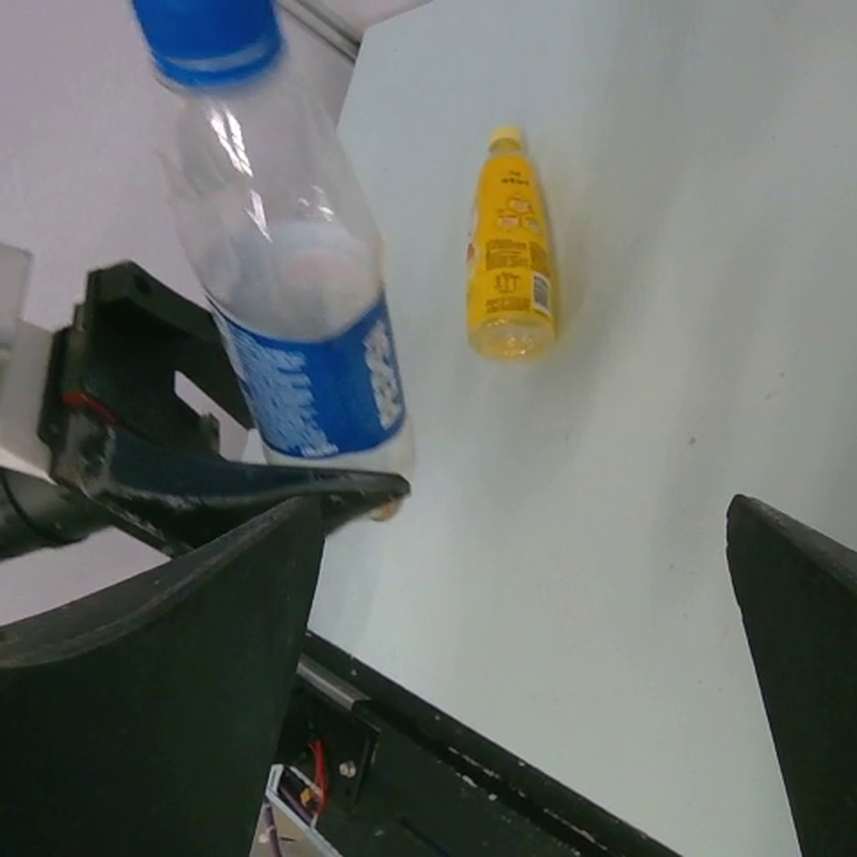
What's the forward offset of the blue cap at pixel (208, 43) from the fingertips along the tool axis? 8.0 centimetres
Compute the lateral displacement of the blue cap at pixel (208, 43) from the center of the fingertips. left: 6.9 centimetres
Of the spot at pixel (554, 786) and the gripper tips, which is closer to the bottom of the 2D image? the spot at pixel (554, 786)
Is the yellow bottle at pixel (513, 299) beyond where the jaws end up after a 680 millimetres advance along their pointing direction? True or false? false
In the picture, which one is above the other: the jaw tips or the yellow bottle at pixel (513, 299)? the yellow bottle at pixel (513, 299)
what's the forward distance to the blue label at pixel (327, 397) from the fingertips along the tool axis 8.0 centimetres
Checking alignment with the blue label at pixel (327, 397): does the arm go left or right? left
